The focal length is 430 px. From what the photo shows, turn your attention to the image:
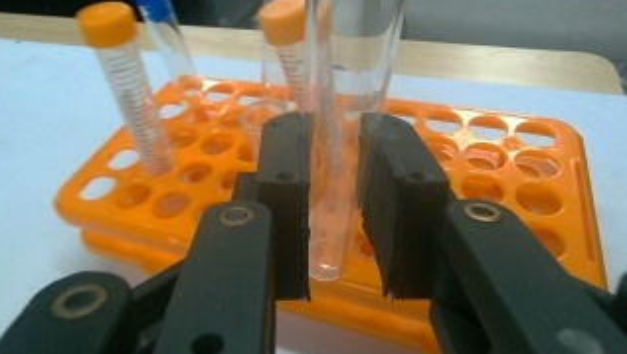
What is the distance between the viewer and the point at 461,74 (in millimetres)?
384

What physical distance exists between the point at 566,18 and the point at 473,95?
193.7 centimetres

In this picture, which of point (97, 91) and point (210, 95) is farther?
point (97, 91)

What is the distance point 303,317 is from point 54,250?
0.154 meters

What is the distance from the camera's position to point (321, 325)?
8.10 inches

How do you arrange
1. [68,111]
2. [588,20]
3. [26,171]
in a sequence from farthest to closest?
[588,20]
[68,111]
[26,171]

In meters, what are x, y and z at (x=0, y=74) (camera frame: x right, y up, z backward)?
(-0.313, 0.103, -0.414)

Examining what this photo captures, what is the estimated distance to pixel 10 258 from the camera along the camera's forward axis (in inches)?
9.74

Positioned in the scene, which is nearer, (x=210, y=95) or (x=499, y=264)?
(x=499, y=264)

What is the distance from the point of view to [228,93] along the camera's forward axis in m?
0.274

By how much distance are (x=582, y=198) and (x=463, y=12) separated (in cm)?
200.6

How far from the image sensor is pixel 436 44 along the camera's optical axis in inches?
16.93

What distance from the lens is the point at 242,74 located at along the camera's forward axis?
1.241ft

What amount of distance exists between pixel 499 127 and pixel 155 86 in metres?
0.287

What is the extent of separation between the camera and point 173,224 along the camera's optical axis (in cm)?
19.2

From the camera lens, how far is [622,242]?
0.745 feet

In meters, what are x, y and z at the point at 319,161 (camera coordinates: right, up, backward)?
(0.001, 0.003, -0.075)

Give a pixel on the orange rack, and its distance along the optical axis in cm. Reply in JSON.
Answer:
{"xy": [519, 163], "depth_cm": 20.8}
